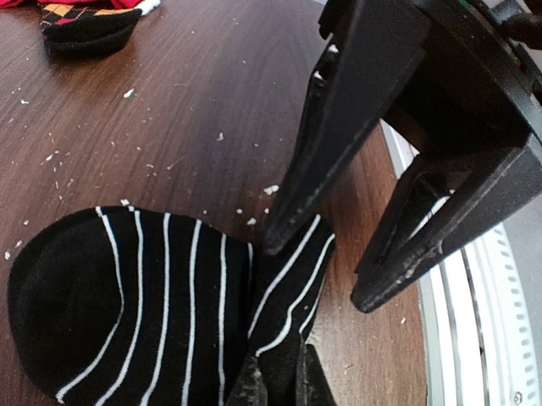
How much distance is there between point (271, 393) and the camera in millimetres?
65

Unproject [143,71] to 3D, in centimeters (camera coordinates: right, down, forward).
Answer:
(-8.8, -9.1, 15.6)

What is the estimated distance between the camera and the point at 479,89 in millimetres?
62

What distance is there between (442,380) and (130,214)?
0.170 meters

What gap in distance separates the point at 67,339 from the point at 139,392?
2.9 cm

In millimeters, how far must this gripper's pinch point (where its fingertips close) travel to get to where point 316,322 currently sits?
25

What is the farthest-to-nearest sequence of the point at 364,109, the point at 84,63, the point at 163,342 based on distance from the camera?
the point at 84,63 → the point at 163,342 → the point at 364,109

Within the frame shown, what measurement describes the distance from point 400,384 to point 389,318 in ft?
0.111

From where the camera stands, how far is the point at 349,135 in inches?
2.64

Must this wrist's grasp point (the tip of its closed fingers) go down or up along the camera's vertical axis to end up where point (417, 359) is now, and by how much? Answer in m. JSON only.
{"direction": "down", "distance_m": 0.023}

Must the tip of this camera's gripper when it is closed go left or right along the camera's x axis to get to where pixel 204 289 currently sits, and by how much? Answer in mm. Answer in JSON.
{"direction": "left", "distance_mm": 28}

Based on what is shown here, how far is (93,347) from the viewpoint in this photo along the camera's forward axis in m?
0.072

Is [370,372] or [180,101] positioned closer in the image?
[370,372]

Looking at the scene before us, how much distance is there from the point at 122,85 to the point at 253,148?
9.2 centimetres

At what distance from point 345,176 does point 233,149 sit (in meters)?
0.068

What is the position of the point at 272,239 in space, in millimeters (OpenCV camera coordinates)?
(-2, 8, 81)

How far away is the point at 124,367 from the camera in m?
0.074

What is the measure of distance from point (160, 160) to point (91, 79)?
0.083m

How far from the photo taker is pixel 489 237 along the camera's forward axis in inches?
7.59

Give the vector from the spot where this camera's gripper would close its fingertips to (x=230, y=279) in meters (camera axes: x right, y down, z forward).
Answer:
(-0.019, -0.027, 0.008)

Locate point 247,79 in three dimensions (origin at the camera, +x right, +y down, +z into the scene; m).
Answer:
(-0.022, -0.092, 0.185)

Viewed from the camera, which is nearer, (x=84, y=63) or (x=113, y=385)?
(x=113, y=385)

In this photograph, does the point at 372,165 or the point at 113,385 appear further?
the point at 372,165

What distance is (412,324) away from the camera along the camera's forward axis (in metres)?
0.128

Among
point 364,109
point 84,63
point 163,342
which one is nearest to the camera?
point 364,109

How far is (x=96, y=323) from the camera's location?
76mm

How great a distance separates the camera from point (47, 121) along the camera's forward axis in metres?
0.114
